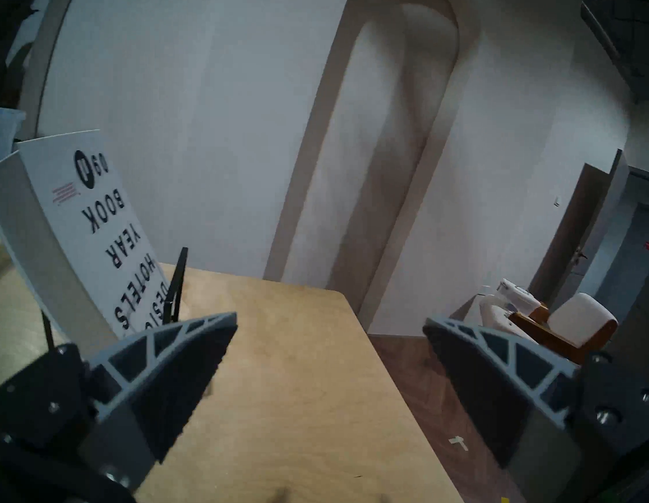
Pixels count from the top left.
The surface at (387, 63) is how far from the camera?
4.7 ft

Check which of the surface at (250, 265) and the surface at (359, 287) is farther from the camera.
the surface at (359, 287)

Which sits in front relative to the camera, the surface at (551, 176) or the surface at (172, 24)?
the surface at (172, 24)

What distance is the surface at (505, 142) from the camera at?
5.3 ft

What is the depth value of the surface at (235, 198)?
4.3 ft

